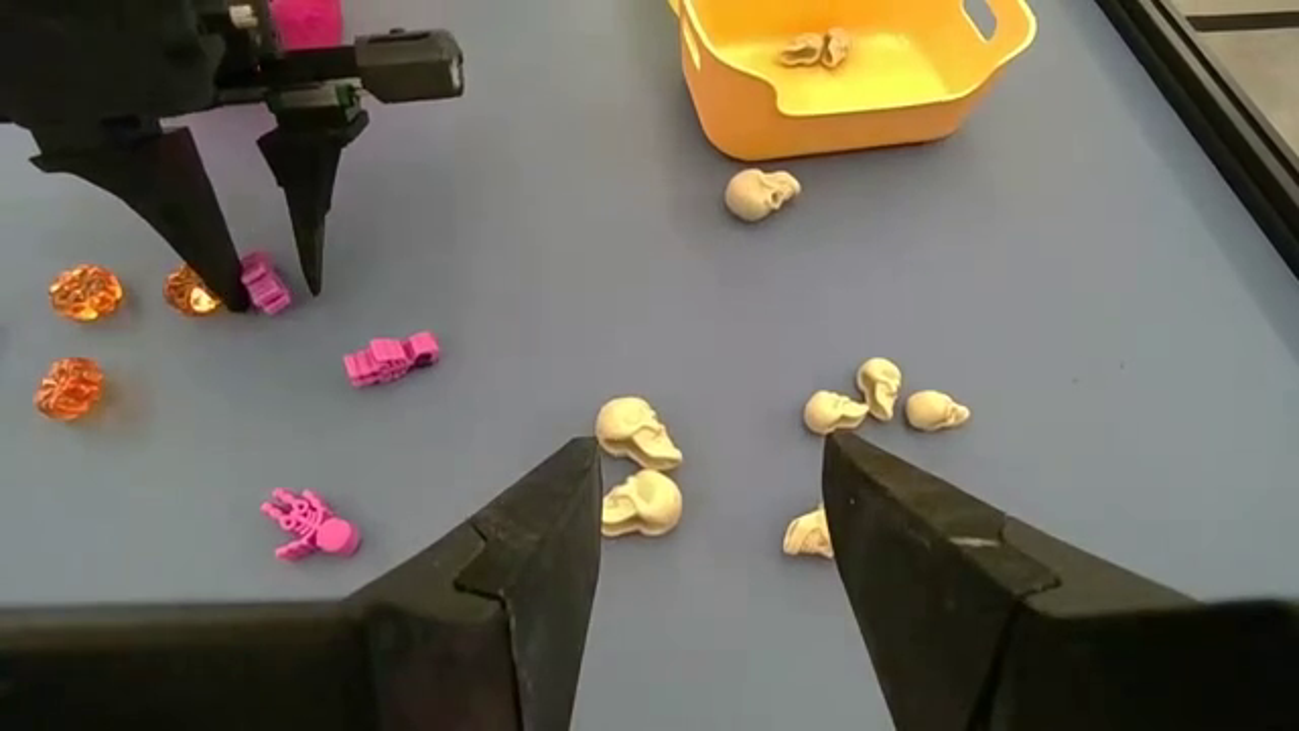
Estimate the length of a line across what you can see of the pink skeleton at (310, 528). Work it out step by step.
Actual span ≈ 2.1 cm
Opposite edges: (307, 489), (312, 550)
Span in the image = √((312 - 307)² + (550 - 489)²) = 61 px
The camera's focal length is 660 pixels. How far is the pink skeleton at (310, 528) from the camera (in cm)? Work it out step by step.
Depth = focal length × actual span / span in the image = 660 × 2.1 / 61 = 22.7 cm
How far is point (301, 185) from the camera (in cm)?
24.5
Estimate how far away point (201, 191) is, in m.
0.249
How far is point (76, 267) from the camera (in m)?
0.279
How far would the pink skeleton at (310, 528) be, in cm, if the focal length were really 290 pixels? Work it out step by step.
Depth = focal length × actual span / span in the image = 290 × 2.1 / 61 = 10.0 cm
